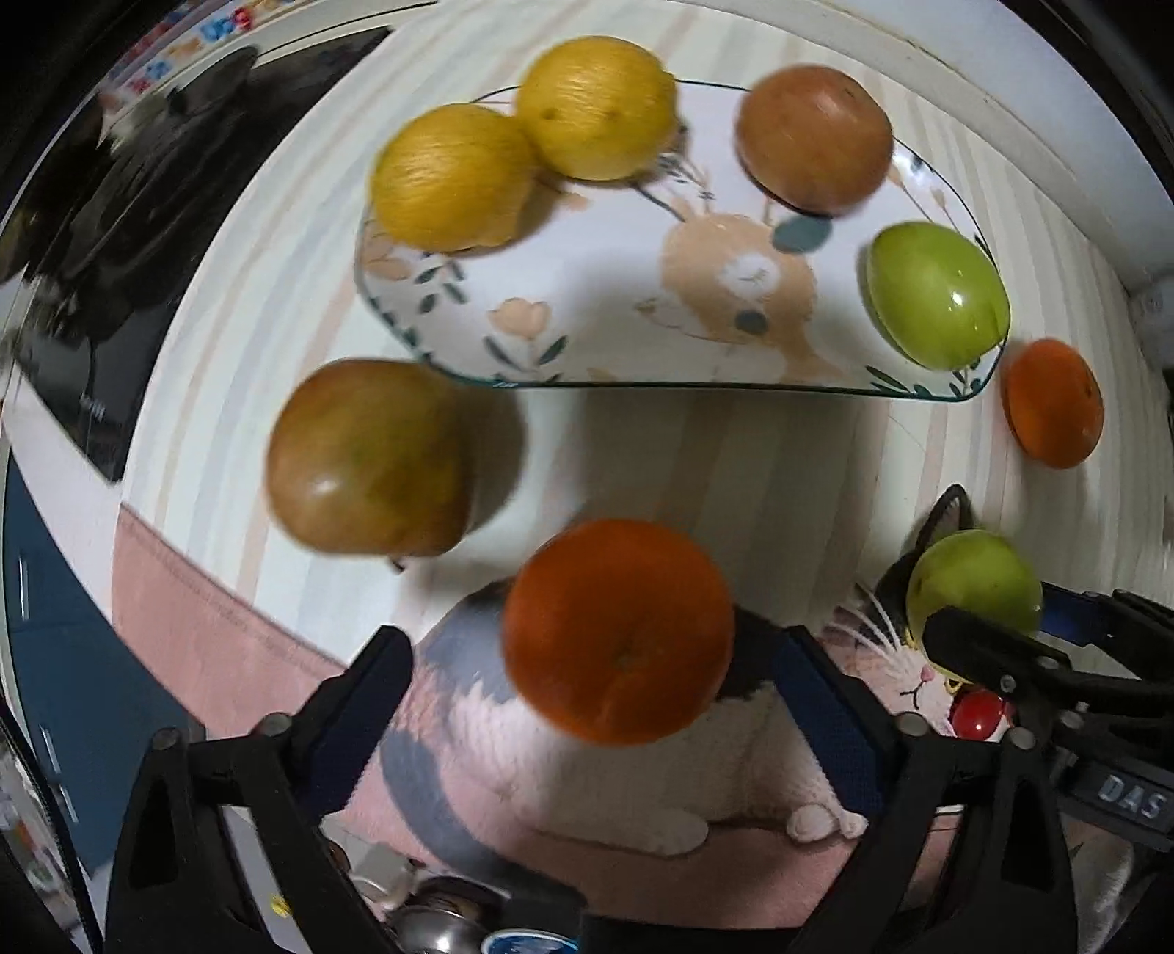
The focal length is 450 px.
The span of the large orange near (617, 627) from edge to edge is 60 millimetres.
